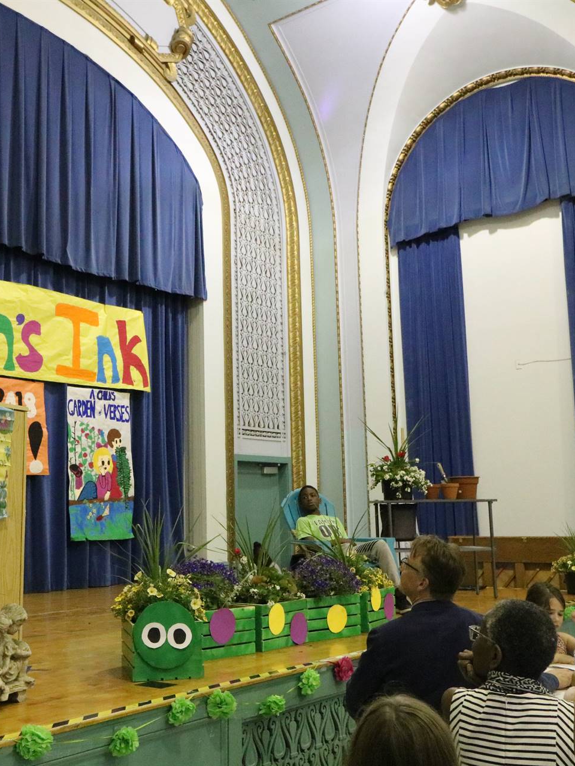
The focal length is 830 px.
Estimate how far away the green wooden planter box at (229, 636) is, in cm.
361.5
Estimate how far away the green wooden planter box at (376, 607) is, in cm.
428.5
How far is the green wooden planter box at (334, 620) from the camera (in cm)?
406.6
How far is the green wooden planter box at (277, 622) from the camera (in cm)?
372.0
